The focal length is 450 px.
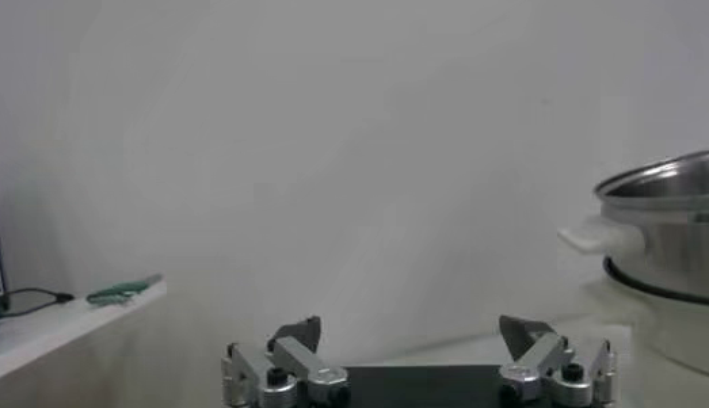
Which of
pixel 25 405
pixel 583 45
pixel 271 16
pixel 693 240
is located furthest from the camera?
pixel 25 405

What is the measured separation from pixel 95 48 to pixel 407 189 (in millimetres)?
519

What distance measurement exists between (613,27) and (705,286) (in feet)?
1.535

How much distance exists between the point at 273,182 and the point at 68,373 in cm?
48.5

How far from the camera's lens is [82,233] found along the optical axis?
741 mm

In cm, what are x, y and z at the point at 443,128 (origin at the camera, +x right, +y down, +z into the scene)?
(13.2, -11.1, 64.9)

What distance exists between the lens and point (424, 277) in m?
0.673

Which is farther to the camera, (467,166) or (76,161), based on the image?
(76,161)

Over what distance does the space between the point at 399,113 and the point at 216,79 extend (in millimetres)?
279

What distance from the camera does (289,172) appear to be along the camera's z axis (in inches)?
27.00

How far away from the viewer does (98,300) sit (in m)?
0.518

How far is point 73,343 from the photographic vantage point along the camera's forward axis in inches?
30.18

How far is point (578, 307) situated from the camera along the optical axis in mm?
646

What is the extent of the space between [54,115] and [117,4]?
19.7cm

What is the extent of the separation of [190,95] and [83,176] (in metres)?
0.219

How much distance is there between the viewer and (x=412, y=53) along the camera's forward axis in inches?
25.41

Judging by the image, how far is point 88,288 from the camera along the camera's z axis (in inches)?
29.38

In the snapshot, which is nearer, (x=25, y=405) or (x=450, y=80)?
(x=450, y=80)

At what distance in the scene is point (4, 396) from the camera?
31.25 inches

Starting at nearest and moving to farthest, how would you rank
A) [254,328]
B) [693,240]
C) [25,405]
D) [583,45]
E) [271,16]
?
[693,240] < [583,45] < [271,16] < [254,328] < [25,405]

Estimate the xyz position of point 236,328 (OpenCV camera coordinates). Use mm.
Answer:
(-188, 200, 722)

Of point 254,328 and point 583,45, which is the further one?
point 254,328

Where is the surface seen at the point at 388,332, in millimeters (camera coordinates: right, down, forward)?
(54, 201, 688)
